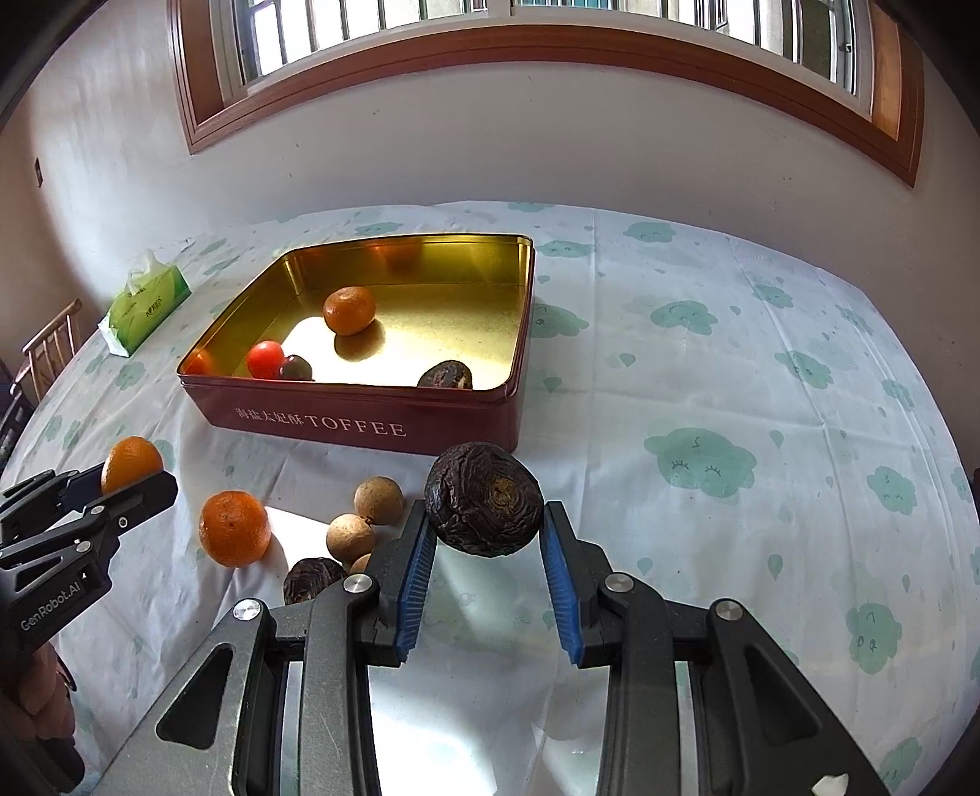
The blackish crinkled fruit seen at (484, 504) is approximately 0.037 meters in width.
The vector from the blackish crinkled fruit seen at (484, 504) to the cloth seen at (729, 421) has a length of 0.185 meters.
